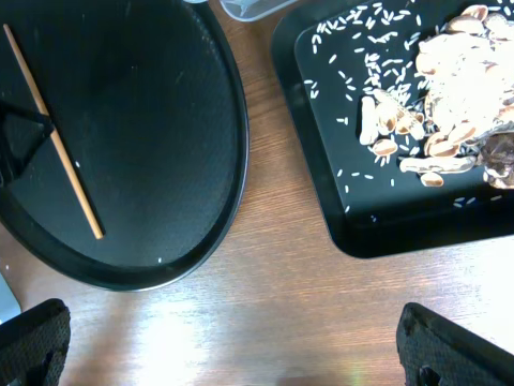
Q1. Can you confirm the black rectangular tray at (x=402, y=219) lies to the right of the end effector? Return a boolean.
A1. True

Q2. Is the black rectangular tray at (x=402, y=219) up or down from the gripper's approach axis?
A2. Down.

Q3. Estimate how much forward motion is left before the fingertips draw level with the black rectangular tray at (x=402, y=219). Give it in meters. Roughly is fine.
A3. 0.18 meters.

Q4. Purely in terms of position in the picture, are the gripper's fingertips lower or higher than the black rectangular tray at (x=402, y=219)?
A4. Lower.

